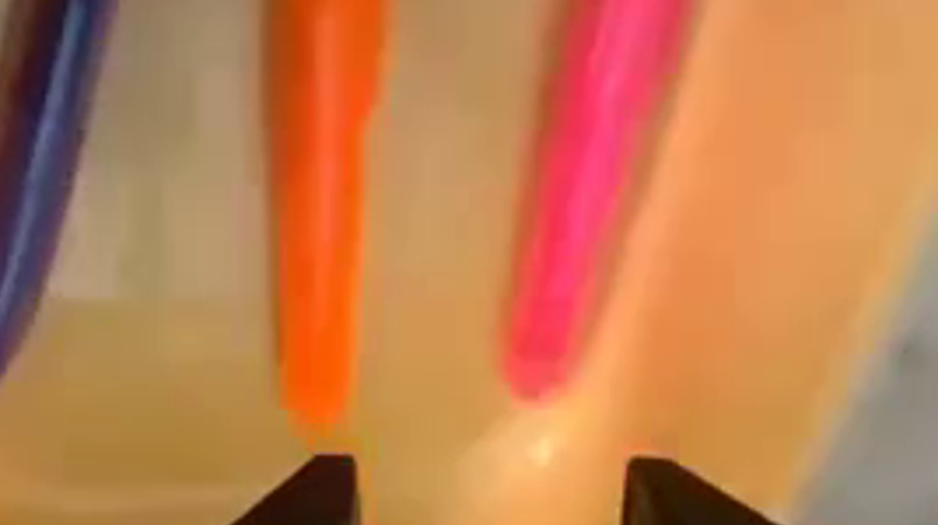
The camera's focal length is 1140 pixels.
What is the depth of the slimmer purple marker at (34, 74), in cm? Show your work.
Actual size ≈ 1.3 cm
Edge pixels: (0, 64), (94, 92)
Size in the image = √((94 - 0)² + (92 - 64)²) = 98 px
Depth = focal length × actual size / size in the image = 1140 × 1.3 / 98 = 15.1 cm
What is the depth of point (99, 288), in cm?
17.2
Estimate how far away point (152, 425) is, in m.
0.19
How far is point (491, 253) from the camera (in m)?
0.18
